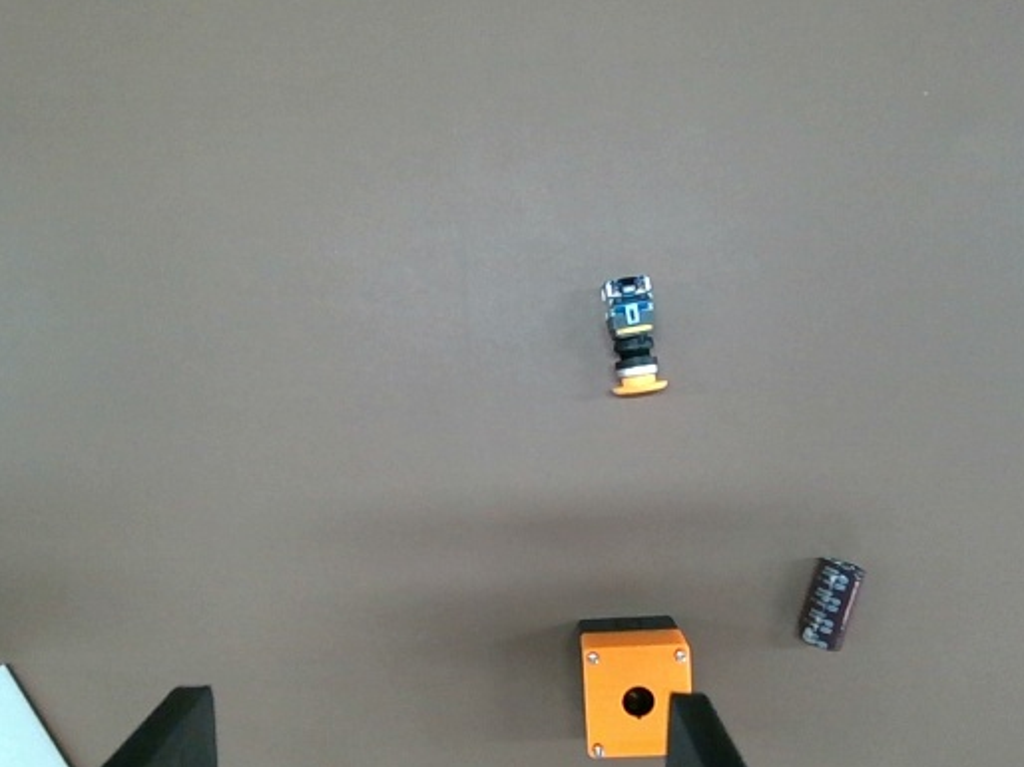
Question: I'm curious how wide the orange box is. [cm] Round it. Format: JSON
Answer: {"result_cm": 7}

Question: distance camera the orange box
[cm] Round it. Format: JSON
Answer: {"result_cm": 52}

